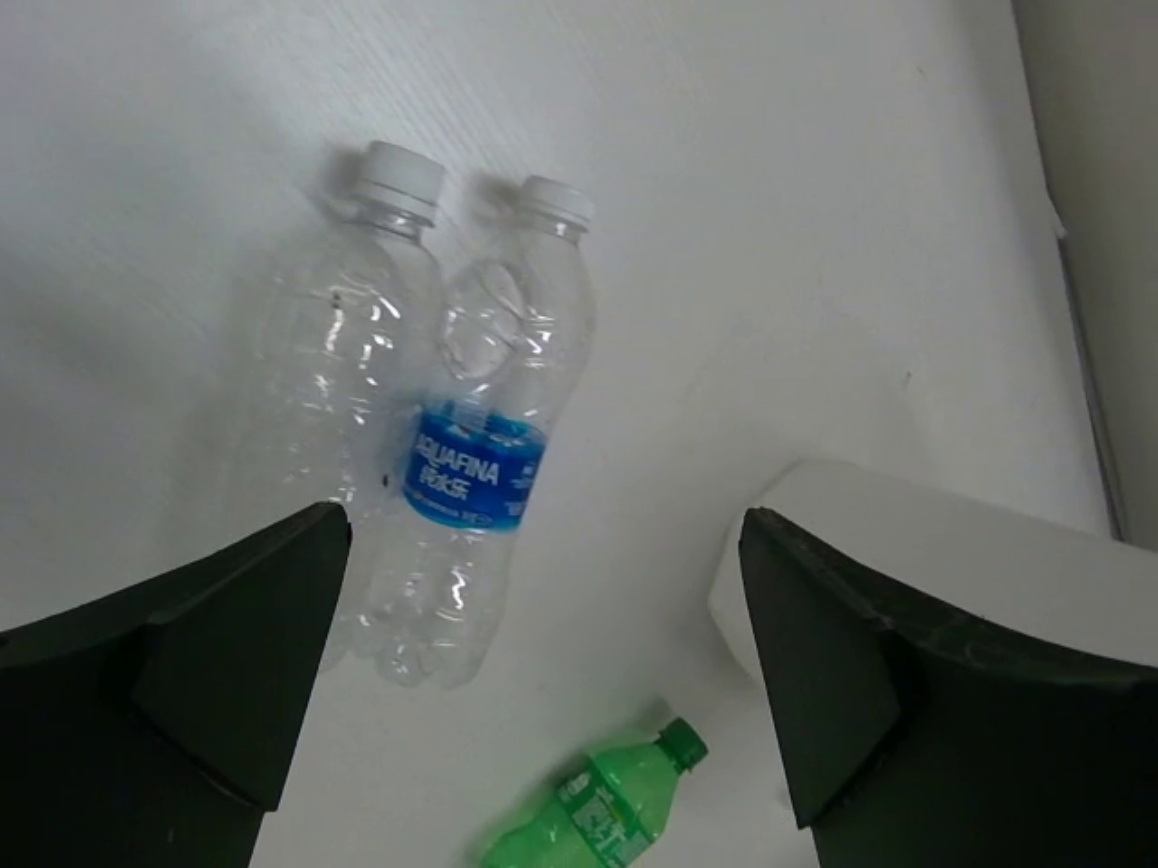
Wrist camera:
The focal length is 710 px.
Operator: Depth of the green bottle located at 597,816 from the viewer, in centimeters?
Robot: 42.0 cm
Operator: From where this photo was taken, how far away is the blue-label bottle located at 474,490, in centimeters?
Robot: 29.5 cm
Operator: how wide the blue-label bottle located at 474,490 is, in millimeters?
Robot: 54 mm
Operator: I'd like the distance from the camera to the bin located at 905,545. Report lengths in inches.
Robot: 14.2 in
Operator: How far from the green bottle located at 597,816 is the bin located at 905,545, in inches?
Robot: 9.3 in
